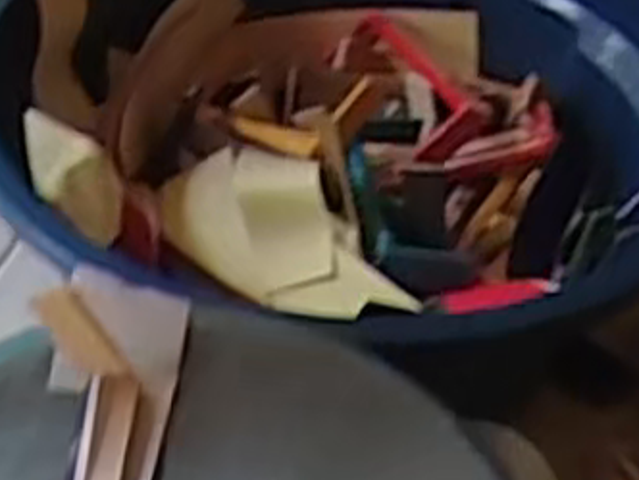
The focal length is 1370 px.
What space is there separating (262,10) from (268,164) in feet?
0.426

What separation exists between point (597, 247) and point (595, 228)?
10mm

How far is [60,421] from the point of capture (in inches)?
18.27

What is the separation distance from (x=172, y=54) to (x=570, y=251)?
232 millimetres

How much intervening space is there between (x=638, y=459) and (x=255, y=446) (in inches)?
9.55

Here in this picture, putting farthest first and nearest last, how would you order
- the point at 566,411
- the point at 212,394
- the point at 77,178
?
the point at 566,411 → the point at 77,178 → the point at 212,394

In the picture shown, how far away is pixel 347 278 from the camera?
66.3 centimetres

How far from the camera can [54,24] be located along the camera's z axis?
0.689 metres

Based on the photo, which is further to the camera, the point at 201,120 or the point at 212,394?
the point at 201,120

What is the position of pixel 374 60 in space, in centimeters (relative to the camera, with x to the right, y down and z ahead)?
(3.0, -10.1, 78.6)

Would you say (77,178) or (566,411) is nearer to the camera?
(77,178)

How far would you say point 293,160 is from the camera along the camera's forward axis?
0.698 m

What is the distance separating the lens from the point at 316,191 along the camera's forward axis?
0.681 metres

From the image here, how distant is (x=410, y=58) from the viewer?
30.43 inches

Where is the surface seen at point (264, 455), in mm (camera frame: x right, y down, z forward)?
(-18, 71, 459)

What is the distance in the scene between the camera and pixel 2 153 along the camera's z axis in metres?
0.591

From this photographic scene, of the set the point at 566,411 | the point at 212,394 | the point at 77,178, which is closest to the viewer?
the point at 212,394

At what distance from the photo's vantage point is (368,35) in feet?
2.578

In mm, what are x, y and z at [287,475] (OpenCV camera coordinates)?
(-11, 76, 454)

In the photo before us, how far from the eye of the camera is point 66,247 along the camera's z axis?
55.5 centimetres

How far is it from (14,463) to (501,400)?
292mm

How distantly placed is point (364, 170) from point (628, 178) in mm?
144
